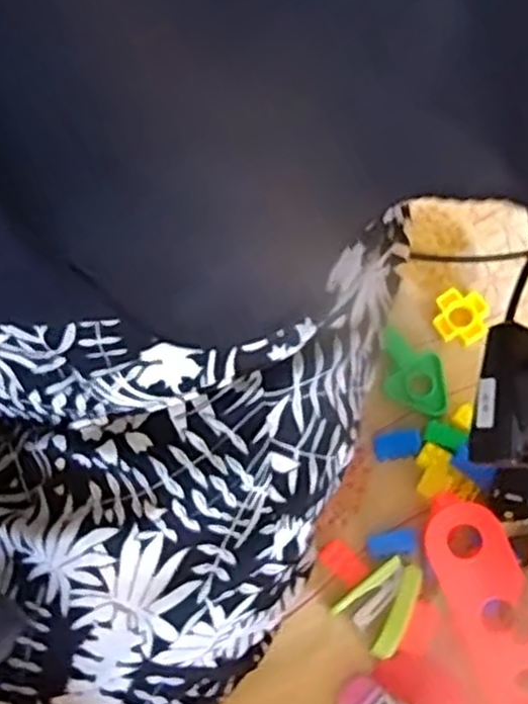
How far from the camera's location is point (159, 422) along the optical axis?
42.3 centimetres

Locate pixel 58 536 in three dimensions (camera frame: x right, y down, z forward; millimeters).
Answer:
(-105, 96, 409)

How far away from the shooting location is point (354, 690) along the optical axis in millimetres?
489

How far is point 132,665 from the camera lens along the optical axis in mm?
414

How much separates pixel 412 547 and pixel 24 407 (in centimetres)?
26.4

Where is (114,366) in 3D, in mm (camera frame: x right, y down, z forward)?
(-69, 8, 378)

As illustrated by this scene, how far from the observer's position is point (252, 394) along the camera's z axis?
424mm

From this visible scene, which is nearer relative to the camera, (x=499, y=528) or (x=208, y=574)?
(x=208, y=574)

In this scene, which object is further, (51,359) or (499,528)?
(499,528)

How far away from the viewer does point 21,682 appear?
1.333 ft

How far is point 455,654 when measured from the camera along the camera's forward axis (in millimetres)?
495

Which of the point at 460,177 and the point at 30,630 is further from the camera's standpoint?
the point at 30,630

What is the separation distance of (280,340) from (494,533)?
20.7 cm

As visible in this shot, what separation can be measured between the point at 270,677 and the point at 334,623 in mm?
54

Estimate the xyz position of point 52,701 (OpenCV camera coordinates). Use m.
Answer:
(-0.109, 0.181, 0.406)

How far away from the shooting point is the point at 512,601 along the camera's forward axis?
49.8 centimetres

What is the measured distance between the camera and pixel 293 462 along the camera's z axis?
43.9 centimetres

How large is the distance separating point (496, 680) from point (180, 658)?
210 millimetres

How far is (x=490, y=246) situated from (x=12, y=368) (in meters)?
0.375

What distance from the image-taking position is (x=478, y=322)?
0.581 m

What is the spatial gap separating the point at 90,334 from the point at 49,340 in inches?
0.76

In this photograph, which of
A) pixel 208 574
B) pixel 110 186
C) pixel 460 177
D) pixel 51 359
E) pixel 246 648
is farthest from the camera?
pixel 246 648

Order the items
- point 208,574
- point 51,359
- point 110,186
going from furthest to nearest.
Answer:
point 208,574, point 51,359, point 110,186
